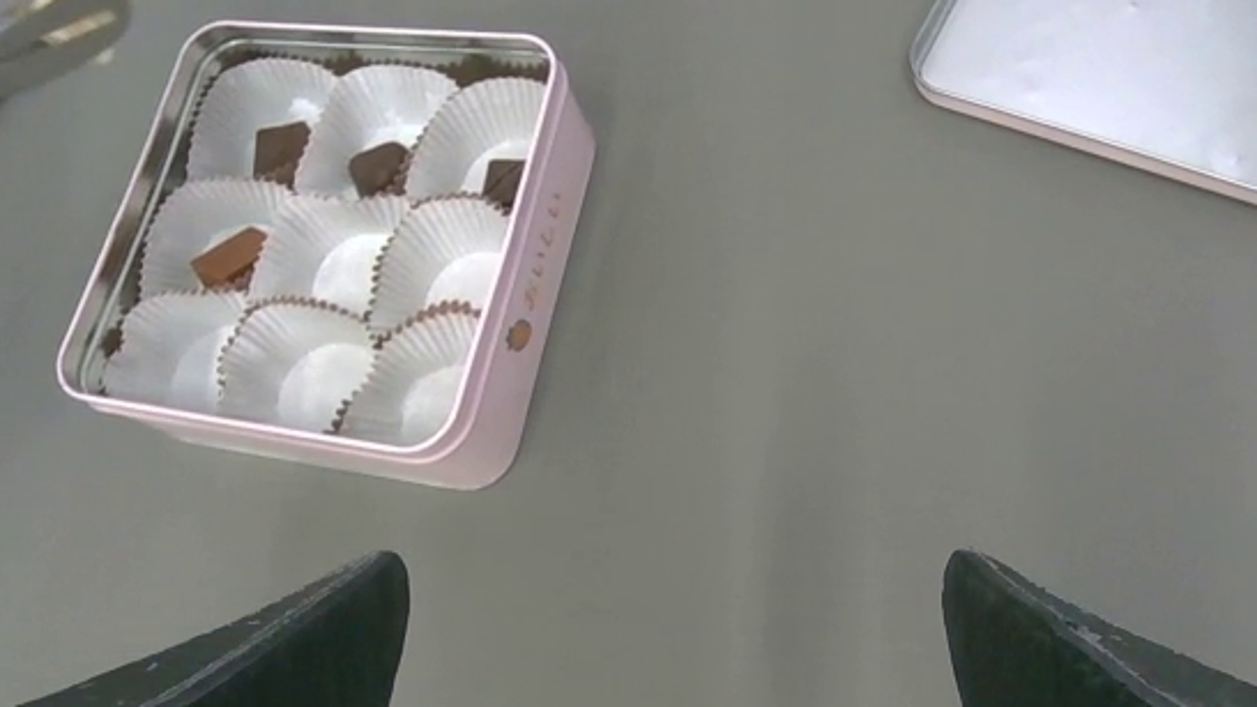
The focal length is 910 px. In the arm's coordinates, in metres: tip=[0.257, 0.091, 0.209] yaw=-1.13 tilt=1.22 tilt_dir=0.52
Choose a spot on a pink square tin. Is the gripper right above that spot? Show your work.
Pink square tin: pixel (473, 450)
Spot straight below the gripper: (781, 677)
Offset right in the picture ≈ -0.111 m
Offset up in the picture ≈ 0.081 m
Picture right, in the arm's axes = (cos(yaw), sin(yaw)) = (cos(-1.13), sin(-1.13)) = (0.427, -0.904)
Picture up, in the arm's axes = (-sin(yaw), cos(yaw)) = (0.904, 0.427)
Move = offset right × picture right + offset up × picture up = -0.111 × (0.427, -0.904) + 0.081 × (0.904, 0.427) = (0.026, 0.135) m
Goal = tip + move = (0.257, 0.091) + (0.026, 0.135) = (0.283, 0.226) m
Distance to move = √(0.026² + 0.135²) = 0.137 m
Lined up (within 0.02 m)? 0.137 ≥ 0.02, so no
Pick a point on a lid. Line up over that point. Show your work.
Lid: pixel (1219, 37)
Spot straight below the gripper: (781, 677)
Offset right in the picture ≈ 0.187 m
Offset up in the picture ≈ 0.251 m
Picture right, in the arm's axes = (cos(yaw), sin(yaw)) = (cos(-1.13), sin(-1.13)) = (0.427, -0.904)
Picture up, in the arm's axes = (-sin(yaw), cos(yaw)) = (0.904, 0.427)
Move = offset right × picture right + offset up × picture up = 0.187 × (0.427, -0.904) + 0.251 × (0.904, 0.427) = (0.307, -0.062) m
Goal = tip + move = (0.257, 0.091) + (0.307, -0.062) = (0.564, 0.029) m
Distance to move = √(0.307² + (-0.062)²) = 0.313 m
Lined up already (within 0.02 m)? 0.313 ≥ 0.02, so no
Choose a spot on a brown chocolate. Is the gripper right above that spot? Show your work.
Brown chocolate: pixel (231, 256)
Spot straight below the gripper: (781, 677)
Offset right in the picture ≈ -0.234 m
Offset up in the picture ≈ 0.178 m
Picture right, in the arm's axes = (cos(yaw), sin(yaw)) = (cos(-1.13), sin(-1.13)) = (0.427, -0.904)
Picture up, in the arm's axes = (-sin(yaw), cos(yaw)) = (0.904, 0.427)
Move = offset right × picture right + offset up × picture up = -0.234 × (0.427, -0.904) + 0.178 × (0.904, 0.427) = (0.061, 0.288) m
Goal = tip + move = (0.257, 0.091) + (0.061, 0.288) = (0.318, 0.379) m
Distance to move = √(0.061² + 0.288²) = 0.294 m
Lined up (within 0.02 m)? 0.294 ≥ 0.02, so no
